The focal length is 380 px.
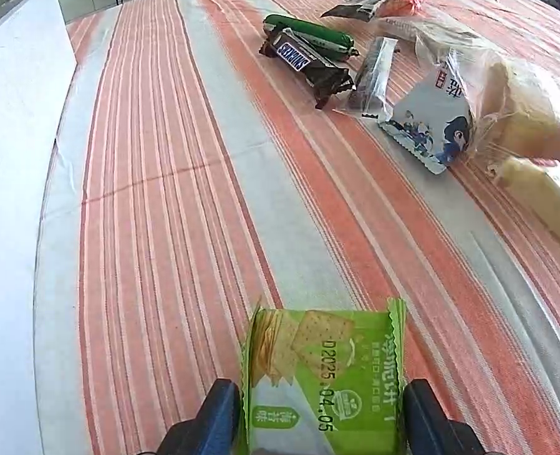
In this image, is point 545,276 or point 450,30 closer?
point 545,276

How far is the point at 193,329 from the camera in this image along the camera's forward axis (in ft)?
0.45

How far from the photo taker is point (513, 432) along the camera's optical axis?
10.1 cm

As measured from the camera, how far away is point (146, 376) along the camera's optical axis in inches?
4.97

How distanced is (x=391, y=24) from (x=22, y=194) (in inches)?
11.82

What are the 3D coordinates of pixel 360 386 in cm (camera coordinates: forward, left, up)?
(10.2, -2.3, -4.6)

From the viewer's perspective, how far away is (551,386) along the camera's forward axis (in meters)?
0.11

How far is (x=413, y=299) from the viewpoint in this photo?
14.0 centimetres

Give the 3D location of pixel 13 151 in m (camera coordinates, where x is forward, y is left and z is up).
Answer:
(0.164, 0.140, 0.046)

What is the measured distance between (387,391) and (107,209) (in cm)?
15.8

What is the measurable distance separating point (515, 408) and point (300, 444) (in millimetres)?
79

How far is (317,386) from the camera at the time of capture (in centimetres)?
10.4

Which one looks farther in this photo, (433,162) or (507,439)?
(433,162)

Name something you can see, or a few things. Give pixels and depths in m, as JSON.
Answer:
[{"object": "green cracker pack", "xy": [323, 382], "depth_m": 0.104}, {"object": "counter", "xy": [164, 210], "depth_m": 0.180}]

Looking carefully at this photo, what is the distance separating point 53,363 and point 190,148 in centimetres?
13.3

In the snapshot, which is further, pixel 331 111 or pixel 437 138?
pixel 331 111

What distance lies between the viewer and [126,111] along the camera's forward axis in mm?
250

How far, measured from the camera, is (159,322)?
0.461ft
